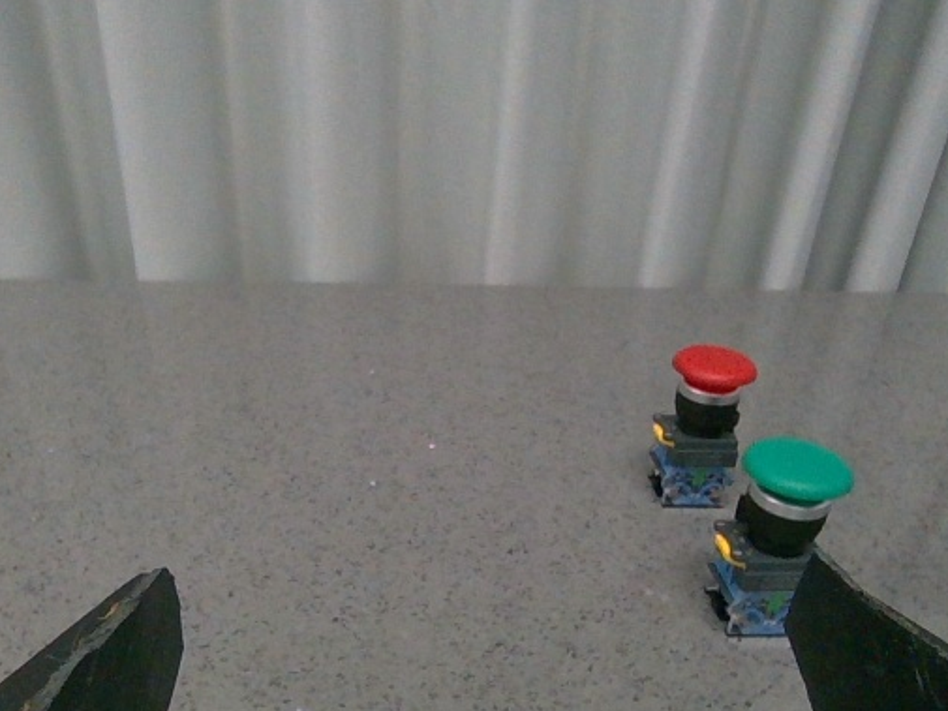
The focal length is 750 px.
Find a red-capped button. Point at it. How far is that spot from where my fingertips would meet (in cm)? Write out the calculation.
Where the fingertips would meet: pixel (470, 587), depth ≈ 10.2 cm
Red-capped button: pixel (716, 370), depth ≈ 34.9 cm
Forward = object depth − fingertip depth = 34.9 − 10.2 = 24.7 cm
Right of the fingertips ≈ 13.7 cm
Down from the fingertips ≈ -4.9 cm
Distance = √(forward² + right² + down²) = √(24.7² + 13.7² + (-4.9)²) = 28.7 cm
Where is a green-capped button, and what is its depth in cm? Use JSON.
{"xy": [795, 469], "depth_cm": 27.6}
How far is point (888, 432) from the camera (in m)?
0.454
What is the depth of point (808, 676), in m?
0.097
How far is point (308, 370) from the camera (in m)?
0.525
